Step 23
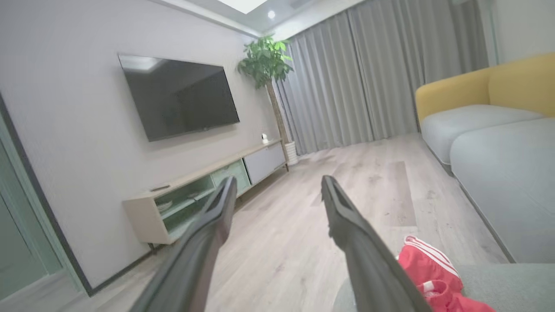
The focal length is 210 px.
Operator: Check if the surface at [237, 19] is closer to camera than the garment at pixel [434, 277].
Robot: no
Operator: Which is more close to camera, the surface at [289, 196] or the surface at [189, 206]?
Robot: the surface at [189, 206]
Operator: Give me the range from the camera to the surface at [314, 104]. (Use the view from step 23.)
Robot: roughly 380 centimetres
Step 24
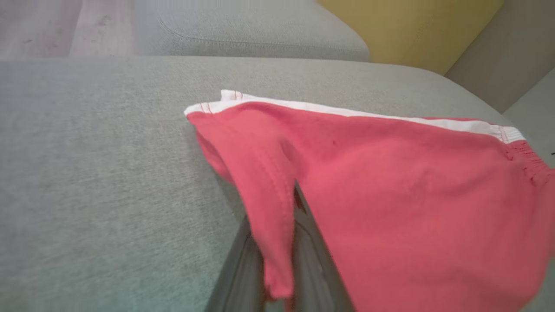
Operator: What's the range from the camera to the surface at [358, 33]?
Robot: roughly 65 centimetres
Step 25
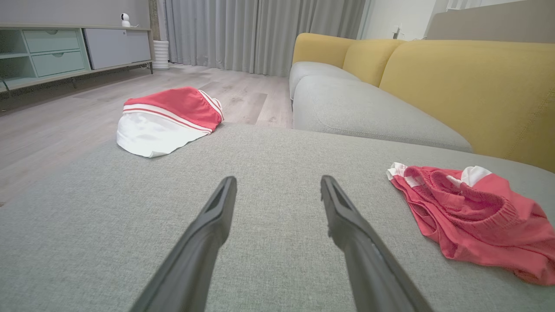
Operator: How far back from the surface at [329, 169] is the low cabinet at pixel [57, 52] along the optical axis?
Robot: roughly 109 centimetres
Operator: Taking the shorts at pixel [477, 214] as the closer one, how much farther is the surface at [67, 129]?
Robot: roughly 91 centimetres
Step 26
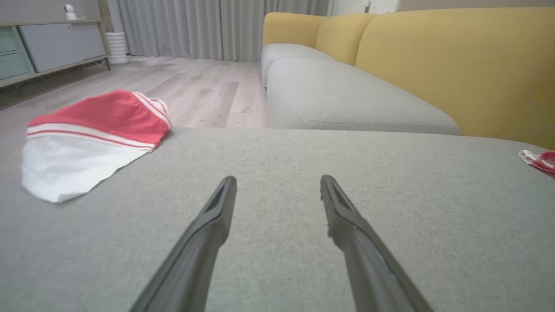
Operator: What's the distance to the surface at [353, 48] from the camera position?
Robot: roughly 151 centimetres
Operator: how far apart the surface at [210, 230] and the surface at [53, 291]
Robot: roughly 17 centimetres
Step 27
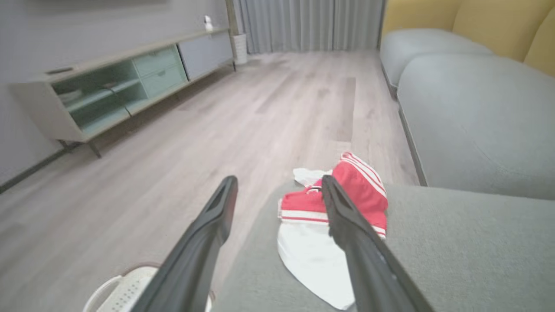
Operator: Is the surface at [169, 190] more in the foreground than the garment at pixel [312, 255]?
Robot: no
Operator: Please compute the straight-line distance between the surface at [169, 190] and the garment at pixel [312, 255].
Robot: roughly 92 centimetres
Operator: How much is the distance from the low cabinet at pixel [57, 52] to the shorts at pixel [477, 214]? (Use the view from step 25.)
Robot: roughly 233 centimetres
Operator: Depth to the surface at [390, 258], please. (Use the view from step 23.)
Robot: roughly 6 centimetres
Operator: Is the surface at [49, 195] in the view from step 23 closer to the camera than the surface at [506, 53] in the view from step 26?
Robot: no
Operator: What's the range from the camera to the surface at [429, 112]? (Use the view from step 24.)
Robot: roughly 28 centimetres
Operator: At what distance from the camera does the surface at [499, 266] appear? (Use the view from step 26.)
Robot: roughly 18 centimetres
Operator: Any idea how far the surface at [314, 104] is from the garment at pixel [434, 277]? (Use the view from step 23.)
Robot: roughly 371 centimetres
